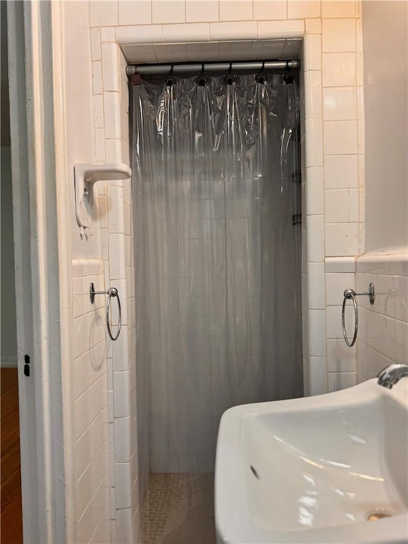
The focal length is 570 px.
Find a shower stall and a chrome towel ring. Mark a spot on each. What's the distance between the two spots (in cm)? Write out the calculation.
Shower stall: pixel (210, 274), depth ≈ 196.0 cm
Chrome towel ring: pixel (354, 303), depth ≈ 161.4 cm
Offset across the image ≈ 41.2 cm
Depth offset = 196.0 − 161.4 = 34.6 cm
Distance = √(offset across the image² + depth offset²) = √(41.2² + 34.6²) = 53.8 cm
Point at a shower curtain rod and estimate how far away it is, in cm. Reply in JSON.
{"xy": [211, 67], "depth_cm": 185.3}
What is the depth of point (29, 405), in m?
1.442
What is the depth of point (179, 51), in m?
1.789
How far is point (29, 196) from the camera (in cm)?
140.5
